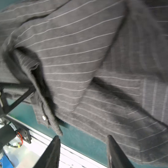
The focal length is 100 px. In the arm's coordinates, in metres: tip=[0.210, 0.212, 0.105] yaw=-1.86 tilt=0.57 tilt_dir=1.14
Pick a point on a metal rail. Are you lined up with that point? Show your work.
Metal rail: pixel (74, 154)
Where the gripper would land: (104, 104)
Error right in the picture ≈ -0.075 m
Error up in the picture ≈ -0.190 m
Picture right, in the arm's axes = (cos(yaw), sin(yaw)) = (cos(-1.86), sin(-1.86)) = (-0.285, -0.958)
Picture up, in the arm's axes = (-sin(yaw), cos(yaw)) = (0.958, -0.285)
Move = error right × picture right + error up × picture up = -0.075 × (-0.285, -0.958) + (-0.190) × (0.958, -0.285) = (-0.161, 0.126) m
Goal = tip + move = (0.210, 0.212) + (-0.161, 0.126) = (0.049, 0.338) m
Distance to move = √((-0.161)² + 0.126²) = 0.204 m
Lined up (within 0.02 m)? 0.204 ≥ 0.02, so no
